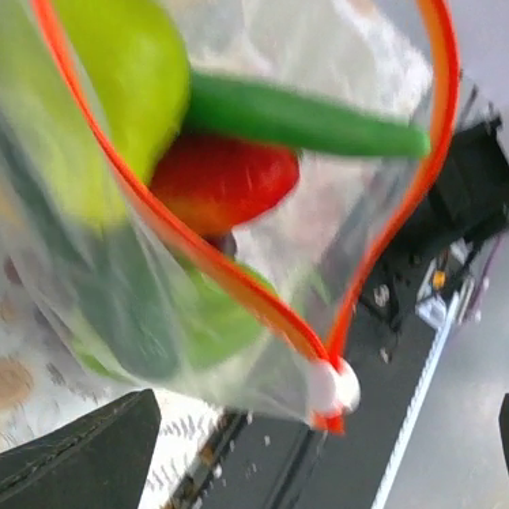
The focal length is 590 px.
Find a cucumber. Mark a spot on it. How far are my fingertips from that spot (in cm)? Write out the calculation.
Where the fingertips would meet: at (326, 406), depth ≈ 14.9 cm
Cucumber: at (249, 109), depth ≈ 22.8 cm
Ahead = object depth - fingertip depth = 22.8 - 14.9 = 7.9 cm
Right of the fingertips ≈ -3.1 cm
Down from the fingertips ≈ -10.6 cm
Straight-line distance = √(ahead² + right² + down²) = √(7.9² + (-3.1)² + (-10.6)²) = 13.6 cm
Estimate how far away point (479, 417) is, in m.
0.542
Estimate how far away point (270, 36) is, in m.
0.552
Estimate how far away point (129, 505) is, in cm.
12.9
